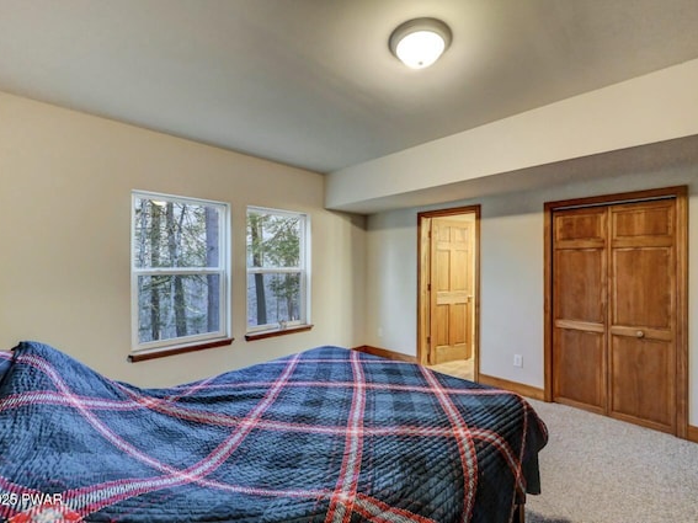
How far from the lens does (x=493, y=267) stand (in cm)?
365

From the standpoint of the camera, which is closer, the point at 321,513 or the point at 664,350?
the point at 321,513

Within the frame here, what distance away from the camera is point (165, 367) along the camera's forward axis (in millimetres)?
3130

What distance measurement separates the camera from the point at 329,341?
4479mm

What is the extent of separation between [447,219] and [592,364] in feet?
7.96

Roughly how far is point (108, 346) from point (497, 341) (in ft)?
11.8

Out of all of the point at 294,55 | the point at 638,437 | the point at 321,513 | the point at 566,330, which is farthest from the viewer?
the point at 566,330

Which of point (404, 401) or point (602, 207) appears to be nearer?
point (404, 401)

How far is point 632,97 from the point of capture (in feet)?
6.67

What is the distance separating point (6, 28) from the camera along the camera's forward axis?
1766 mm

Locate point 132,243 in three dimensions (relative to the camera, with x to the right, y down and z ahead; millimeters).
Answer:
(-1830, -156, 2988)

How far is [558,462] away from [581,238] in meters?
1.93

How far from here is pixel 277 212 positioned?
402cm

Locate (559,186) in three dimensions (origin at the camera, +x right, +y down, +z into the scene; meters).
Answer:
(2.00, -0.71, 3.13)

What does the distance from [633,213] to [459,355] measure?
2765 millimetres

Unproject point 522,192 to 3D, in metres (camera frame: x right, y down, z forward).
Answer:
(1.78, -0.71, 3.40)

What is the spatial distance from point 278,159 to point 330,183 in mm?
767

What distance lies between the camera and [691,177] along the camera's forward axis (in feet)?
8.08

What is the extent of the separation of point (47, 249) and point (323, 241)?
2616mm

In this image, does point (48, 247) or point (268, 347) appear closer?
point (48, 247)

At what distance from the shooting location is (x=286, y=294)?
414cm

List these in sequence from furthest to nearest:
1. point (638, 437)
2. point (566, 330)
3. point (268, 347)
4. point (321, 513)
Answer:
1. point (268, 347)
2. point (566, 330)
3. point (638, 437)
4. point (321, 513)

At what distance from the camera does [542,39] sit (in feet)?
5.57
